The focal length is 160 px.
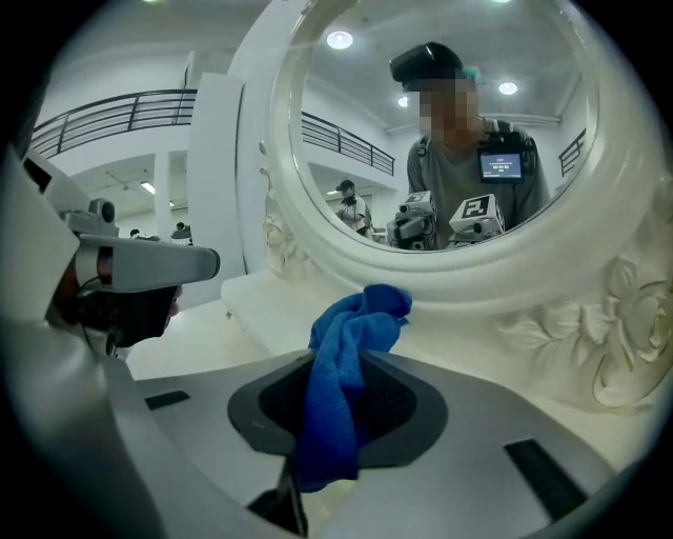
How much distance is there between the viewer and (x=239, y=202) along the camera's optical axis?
0.736m

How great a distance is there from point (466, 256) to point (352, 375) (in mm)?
126

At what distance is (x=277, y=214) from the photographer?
0.330 meters

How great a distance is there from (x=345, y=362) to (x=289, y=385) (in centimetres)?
3.7

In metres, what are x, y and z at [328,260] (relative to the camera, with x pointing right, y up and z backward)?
(-0.016, 0.015, -0.237)

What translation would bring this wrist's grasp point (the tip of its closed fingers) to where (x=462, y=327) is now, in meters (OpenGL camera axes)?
(0.124, -0.002, -0.020)

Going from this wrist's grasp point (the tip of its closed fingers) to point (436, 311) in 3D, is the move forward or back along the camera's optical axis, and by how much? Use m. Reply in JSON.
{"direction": "forward", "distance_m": 0.037}

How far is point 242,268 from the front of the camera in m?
0.840

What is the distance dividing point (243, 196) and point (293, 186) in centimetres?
62.0

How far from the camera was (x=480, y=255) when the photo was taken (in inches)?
4.16

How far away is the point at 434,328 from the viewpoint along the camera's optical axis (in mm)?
144

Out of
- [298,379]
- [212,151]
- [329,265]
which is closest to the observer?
[298,379]

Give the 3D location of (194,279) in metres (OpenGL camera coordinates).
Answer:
(-0.109, -0.007, -0.096)

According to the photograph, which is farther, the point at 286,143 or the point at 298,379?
the point at 286,143

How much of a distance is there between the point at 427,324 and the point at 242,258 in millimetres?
944

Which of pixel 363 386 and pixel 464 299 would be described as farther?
pixel 464 299

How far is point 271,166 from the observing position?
0.292 m

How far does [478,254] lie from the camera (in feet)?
0.347

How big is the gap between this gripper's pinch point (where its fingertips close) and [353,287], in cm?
11.7

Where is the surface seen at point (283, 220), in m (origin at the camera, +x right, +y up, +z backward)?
(-0.119, 0.106, -0.320)

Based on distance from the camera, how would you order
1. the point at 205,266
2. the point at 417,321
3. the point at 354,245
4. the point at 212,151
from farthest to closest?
the point at 212,151
the point at 354,245
the point at 417,321
the point at 205,266

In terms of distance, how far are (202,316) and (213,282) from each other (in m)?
0.562

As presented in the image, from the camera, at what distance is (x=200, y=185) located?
597 mm

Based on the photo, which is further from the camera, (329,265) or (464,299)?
(329,265)

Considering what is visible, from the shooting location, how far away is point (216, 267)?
10.8 cm

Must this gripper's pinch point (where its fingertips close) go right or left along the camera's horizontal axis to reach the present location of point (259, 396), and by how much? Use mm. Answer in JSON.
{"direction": "left", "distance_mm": 24}

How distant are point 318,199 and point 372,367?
25.3 cm
